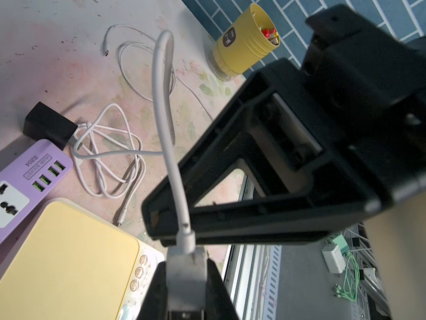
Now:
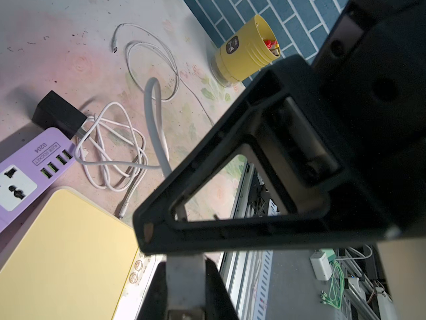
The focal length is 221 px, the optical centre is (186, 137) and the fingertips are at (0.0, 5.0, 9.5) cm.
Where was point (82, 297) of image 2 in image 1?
[81, 308]
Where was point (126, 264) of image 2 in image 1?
[126, 272]
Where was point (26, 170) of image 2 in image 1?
[18, 185]
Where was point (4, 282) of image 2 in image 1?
[0, 298]
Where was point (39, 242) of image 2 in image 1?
[35, 256]
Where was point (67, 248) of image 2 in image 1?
[63, 261]
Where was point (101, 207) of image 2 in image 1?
[97, 216]
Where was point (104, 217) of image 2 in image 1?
[101, 227]
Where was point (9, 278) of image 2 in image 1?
[4, 294]
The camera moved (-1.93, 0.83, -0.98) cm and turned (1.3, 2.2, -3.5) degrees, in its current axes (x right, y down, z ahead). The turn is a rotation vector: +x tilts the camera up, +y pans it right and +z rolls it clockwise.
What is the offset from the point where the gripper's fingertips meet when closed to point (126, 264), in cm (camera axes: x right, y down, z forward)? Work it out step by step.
Same point in image 1: (126, 272)
Lens distortion: small
With the camera's turn undone = (126, 272) rotated by (-1.3, -2.2, 3.5) degrees = (107, 276)
Shift in x = 107 - 126 = -19 px
Pixels from centre = 107 - 186 = -79 px
Depth = (focal length · move right - pixels from centre · move ahead) / shift = (221 · (-1.93) - (-79) · (-0.98)) / (-19) = (-426.53 - 77.42) / (-19) = -503.95 / (-19) = 26.5 cm
Right of the camera ≈ -7.1 cm
Down from the camera ≈ 14.2 cm
From the fingertips = (right, down, depth) - fingertips = (-7.1, 14.2, 26.5) - (0.0, 5.0, 9.5) = (-7.1, 9.2, 17.0) cm
Between the fingers? no
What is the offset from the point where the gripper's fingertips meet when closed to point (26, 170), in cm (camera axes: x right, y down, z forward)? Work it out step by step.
Same point in image 1: (18, 185)
Lens distortion: small
With the camera's turn undone = (18, 185) rotated by (-1.3, -2.2, 3.5) degrees = (0, 181)
Shift in x = 0 - 26 = -26 px
Pixels from centre = 0 - 186 = -186 px
Depth = (focal length · move right - pixels from centre · move ahead) / shift = (221 · (-1.93) - (-186) · (-0.98)) / (-26) = (-426.53 - 182.28) / (-26) = -608.81 / (-26) = 23.4 cm
Right of the camera ≈ -16.8 cm
Down from the camera ≈ 3.2 cm
From the fingertips = (right, down, depth) - fingertips = (-16.8, 3.2, 23.4) - (0.0, 5.0, 9.5) = (-16.8, -1.8, 13.9) cm
Between the fingers? no
